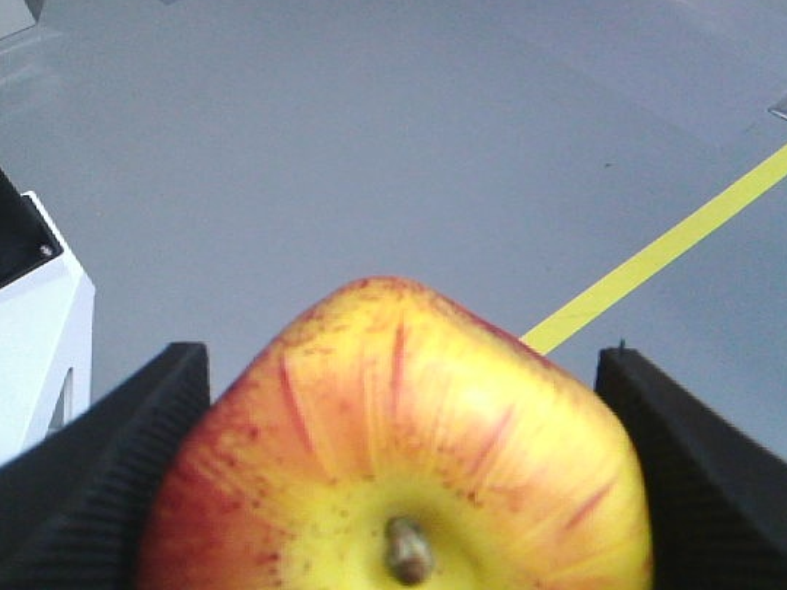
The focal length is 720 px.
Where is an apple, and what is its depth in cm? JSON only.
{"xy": [397, 447], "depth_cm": 8.9}
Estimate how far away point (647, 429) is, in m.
0.097
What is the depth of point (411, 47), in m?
2.008
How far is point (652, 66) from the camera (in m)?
1.835
